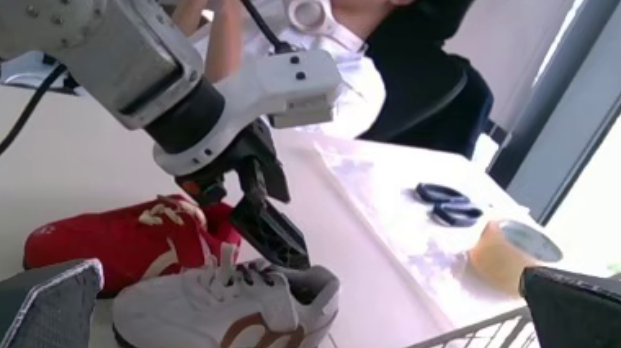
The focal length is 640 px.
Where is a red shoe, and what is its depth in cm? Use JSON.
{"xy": [162, 236], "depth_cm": 42.5}
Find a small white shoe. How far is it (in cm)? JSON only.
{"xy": [254, 309], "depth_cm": 39.9}
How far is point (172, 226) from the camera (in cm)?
42.8
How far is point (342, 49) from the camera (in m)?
0.938
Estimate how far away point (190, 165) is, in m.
0.383
